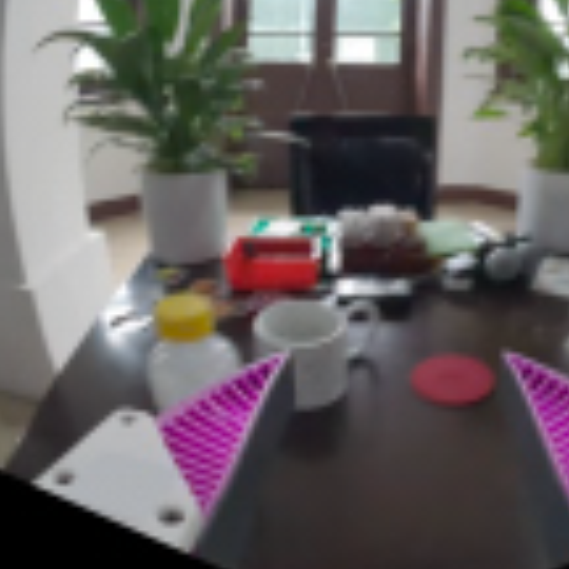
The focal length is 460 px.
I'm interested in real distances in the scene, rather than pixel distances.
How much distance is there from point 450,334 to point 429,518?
295 millimetres

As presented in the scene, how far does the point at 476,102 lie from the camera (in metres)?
3.239

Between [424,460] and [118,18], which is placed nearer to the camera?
[424,460]

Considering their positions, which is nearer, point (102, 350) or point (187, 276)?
point (102, 350)

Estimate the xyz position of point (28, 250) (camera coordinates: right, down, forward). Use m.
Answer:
(-0.819, -0.053, 1.290)

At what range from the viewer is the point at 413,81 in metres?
3.493

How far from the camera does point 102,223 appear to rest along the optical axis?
3360mm

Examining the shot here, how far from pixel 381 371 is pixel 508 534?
253mm

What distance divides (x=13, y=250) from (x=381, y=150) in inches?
45.53

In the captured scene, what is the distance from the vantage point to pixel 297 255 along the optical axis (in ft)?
2.452

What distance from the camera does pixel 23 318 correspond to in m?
1.329

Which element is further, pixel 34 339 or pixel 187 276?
pixel 34 339

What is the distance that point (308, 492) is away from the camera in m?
0.361

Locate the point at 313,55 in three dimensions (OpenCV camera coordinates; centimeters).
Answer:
(18.8, -189.8, 352.5)

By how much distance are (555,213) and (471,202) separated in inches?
123.99

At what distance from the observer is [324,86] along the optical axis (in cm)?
364.1

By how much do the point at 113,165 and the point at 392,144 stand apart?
2.875 m

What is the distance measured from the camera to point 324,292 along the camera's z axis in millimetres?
696

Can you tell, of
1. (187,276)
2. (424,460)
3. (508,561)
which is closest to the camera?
(508,561)

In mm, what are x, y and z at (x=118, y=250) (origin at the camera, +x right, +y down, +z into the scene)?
(-1083, -169, 2855)

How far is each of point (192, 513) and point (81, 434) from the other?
396mm

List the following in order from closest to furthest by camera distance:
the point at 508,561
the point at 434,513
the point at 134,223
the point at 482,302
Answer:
the point at 508,561 < the point at 434,513 < the point at 482,302 < the point at 134,223

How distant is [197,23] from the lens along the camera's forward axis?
0.648m
